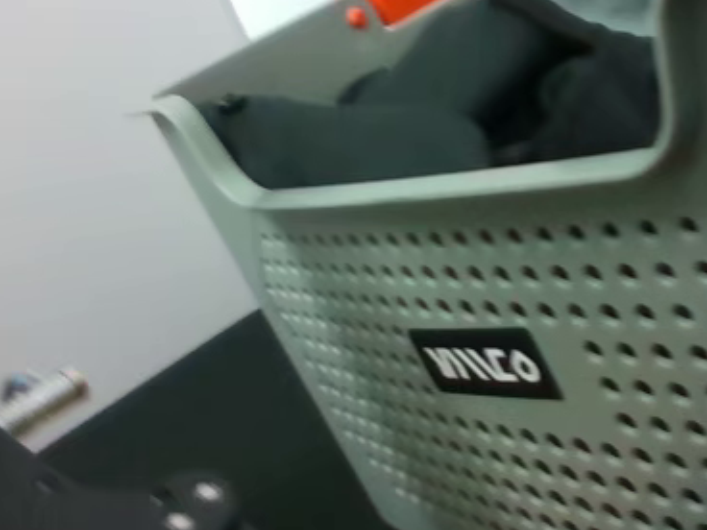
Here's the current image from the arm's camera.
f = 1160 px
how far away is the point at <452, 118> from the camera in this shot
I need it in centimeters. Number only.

32.7

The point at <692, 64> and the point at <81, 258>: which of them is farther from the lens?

point at <81, 258>

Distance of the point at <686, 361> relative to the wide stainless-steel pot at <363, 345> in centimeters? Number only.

No wide stainless-steel pot visible.

